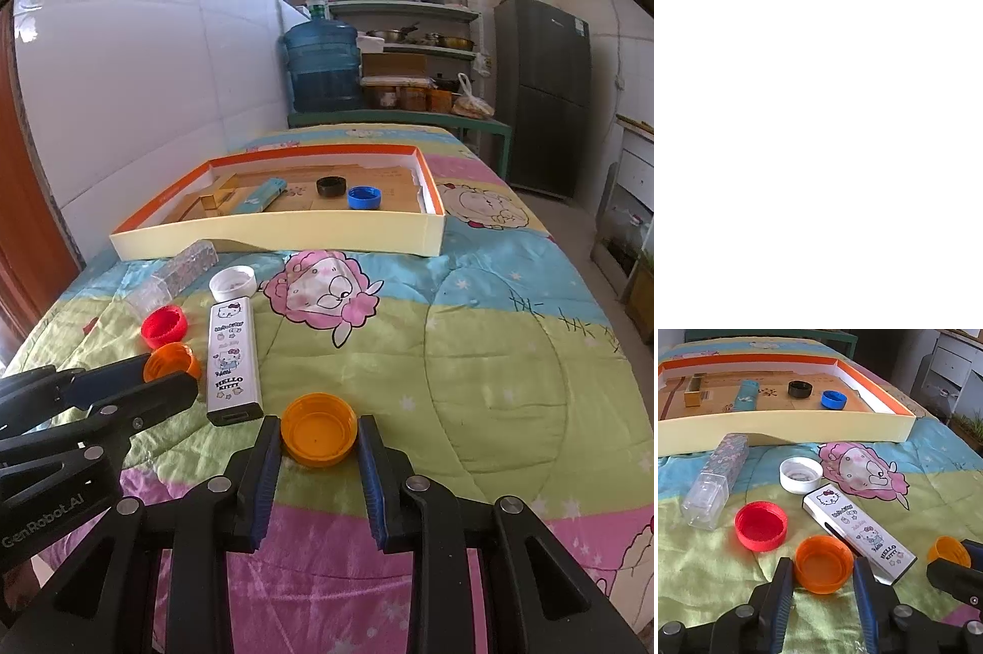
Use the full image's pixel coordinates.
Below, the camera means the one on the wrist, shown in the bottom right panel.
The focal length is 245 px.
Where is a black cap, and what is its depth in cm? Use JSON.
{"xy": [800, 389], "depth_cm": 27.5}
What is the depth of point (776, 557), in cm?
13.2
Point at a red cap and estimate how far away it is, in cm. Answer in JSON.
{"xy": [761, 526], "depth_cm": 14.2}
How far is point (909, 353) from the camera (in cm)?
200.0
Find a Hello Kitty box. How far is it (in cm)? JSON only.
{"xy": [859, 532], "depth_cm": 14.3}
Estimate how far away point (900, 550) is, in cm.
13.9
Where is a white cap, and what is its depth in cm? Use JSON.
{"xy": [801, 474], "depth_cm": 17.6}
